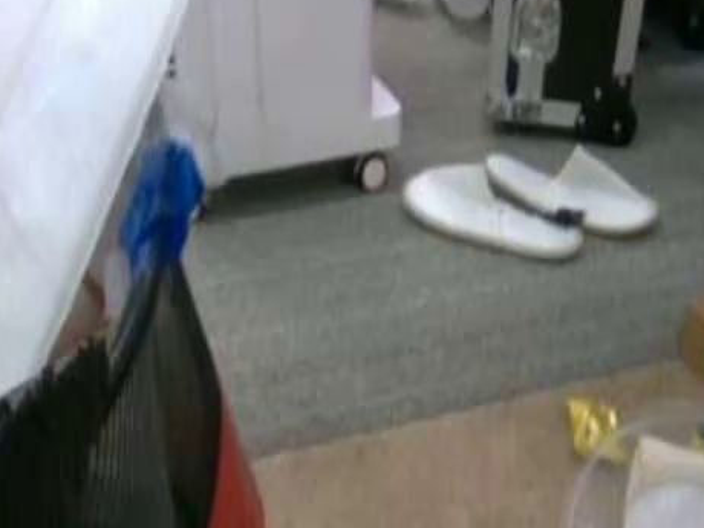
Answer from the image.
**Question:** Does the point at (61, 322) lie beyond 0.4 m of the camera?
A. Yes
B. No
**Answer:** B. No

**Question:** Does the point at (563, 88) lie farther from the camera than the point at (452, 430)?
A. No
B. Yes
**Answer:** B. Yes

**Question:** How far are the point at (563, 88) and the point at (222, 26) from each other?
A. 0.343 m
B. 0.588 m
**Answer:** B. 0.588 m

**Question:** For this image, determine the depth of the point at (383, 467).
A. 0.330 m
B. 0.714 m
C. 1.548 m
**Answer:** B. 0.714 m

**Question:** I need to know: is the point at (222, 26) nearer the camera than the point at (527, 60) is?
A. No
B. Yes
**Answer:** B. Yes

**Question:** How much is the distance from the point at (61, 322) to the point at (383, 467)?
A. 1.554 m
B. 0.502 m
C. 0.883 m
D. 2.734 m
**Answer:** B. 0.502 m

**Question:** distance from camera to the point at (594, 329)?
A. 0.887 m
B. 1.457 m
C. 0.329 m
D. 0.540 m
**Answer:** A. 0.887 m

